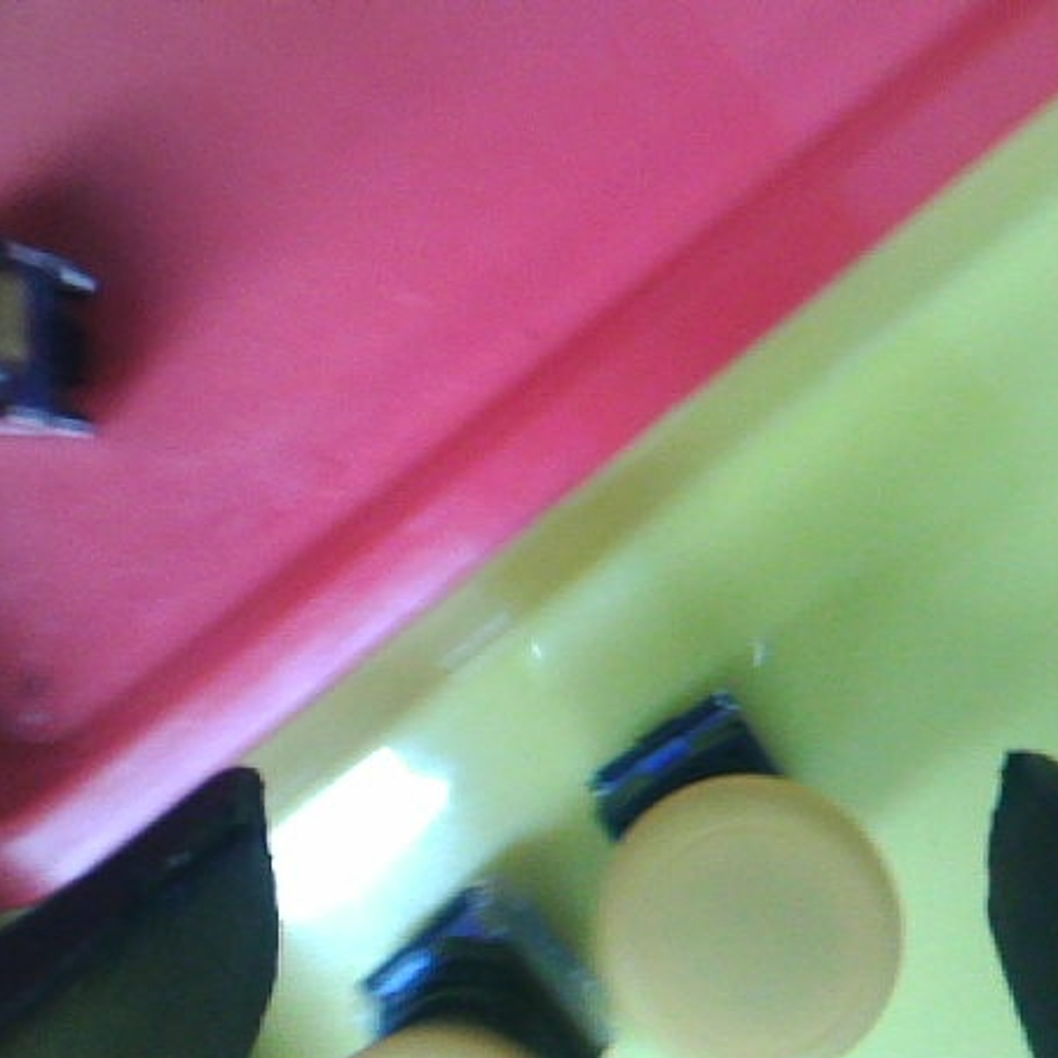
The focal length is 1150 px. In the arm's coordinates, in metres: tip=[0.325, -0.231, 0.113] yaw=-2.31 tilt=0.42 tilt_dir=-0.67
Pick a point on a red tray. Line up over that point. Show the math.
Red tray: pixel (417, 251)
Going straight down, the gripper lands at: (661, 801)
Gap right in the image ≈ -0.045 m
Gap up in the image ≈ 0.093 m
Image right, in the arm's axes = (cos(yaw), sin(yaw)) = (cos(-2.31), sin(-2.31)) = (-0.674, -0.739)
Image up, in the arm's axes = (-sin(yaw), cos(yaw)) = (0.739, -0.674)
Move = gap right * image right + gap up * image up = -0.045 * (-0.674, -0.739) + 0.093 * (0.739, -0.674) = (0.099, -0.029) m
New position = tip + move = (0.325, -0.231) + (0.099, -0.029) = (0.424, -0.260) m
Distance to move = sqrt(0.099^2 + (-0.029)^2) = 0.103 m
Lined up to begin with (within 0.02 m)? 0.103 >= 0.02, so no
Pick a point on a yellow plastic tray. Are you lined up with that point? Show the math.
Yellow plastic tray: pixel (1042, 490)
Going straight down, the gripper lands at: (661, 801)
Gap right in the image ≈ 0.071 m
Gap up in the image ≈ 0.045 m
Image right, in the arm's axes = (cos(yaw), sin(yaw)) = (cos(-2.31), sin(-2.31)) = (-0.674, -0.739)
Image up, in the arm's axes = (-sin(yaw), cos(yaw)) = (0.739, -0.674)
Move = gap right * image right + gap up * image up = 0.071 * (-0.674, -0.739) + 0.045 * (0.739, -0.674) = (-0.015, -0.083) m
New position = tip + move = (0.325, -0.231) + (-0.015, -0.083) = (0.310, -0.314) m
Distance to move = sqrt((-0.015)^2 + (-0.083)^2) = 0.084 m
Lined up (within 0.02 m)? 0.084 >= 0.02, so no
